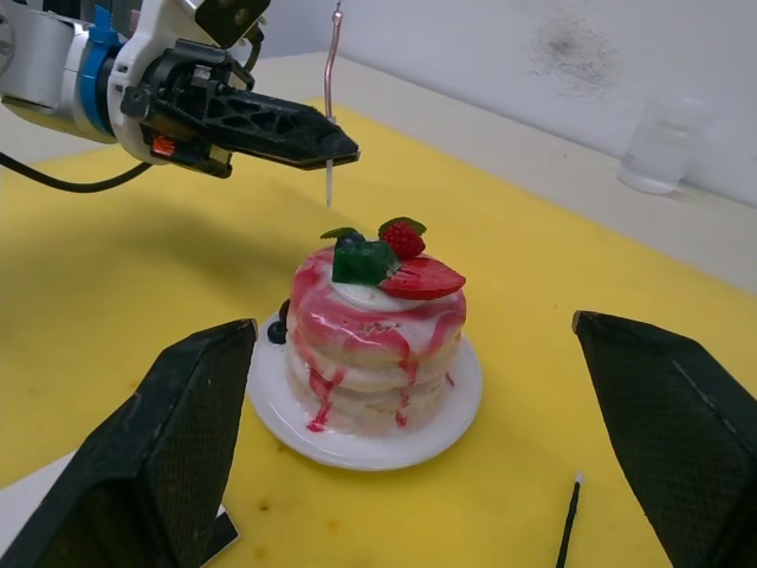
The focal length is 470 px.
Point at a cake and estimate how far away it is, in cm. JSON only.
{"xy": [371, 318], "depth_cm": 18.3}
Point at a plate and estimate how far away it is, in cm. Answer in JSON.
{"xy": [279, 411], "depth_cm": 21.2}
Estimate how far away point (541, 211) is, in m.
0.428
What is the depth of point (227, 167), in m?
0.246
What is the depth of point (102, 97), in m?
0.226
